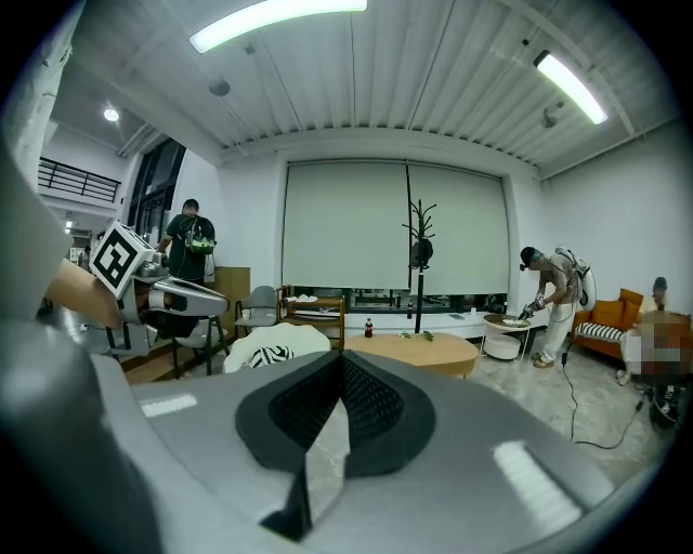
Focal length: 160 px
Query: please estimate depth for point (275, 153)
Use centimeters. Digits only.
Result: 193.8
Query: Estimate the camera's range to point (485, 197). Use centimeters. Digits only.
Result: 193.1
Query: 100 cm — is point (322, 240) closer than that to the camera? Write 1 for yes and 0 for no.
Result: 0
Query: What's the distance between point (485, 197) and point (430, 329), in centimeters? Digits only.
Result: 215.5
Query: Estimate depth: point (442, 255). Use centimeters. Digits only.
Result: 199.9
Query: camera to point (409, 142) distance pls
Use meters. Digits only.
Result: 1.734
